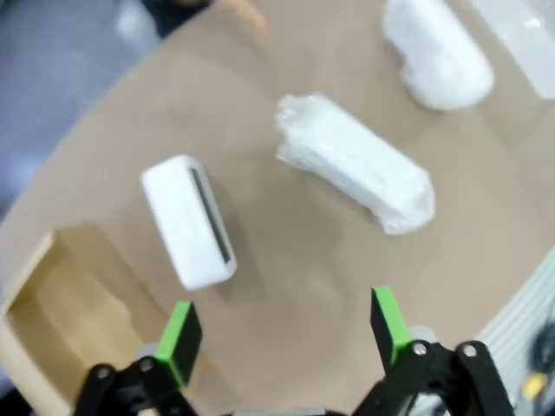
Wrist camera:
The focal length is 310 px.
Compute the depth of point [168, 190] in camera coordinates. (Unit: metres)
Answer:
0.297
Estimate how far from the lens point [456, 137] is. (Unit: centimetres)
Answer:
36.2
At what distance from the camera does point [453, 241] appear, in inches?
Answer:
14.5
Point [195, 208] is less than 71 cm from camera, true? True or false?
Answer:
true
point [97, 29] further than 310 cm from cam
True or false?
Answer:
false
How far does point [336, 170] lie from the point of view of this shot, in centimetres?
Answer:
29.6
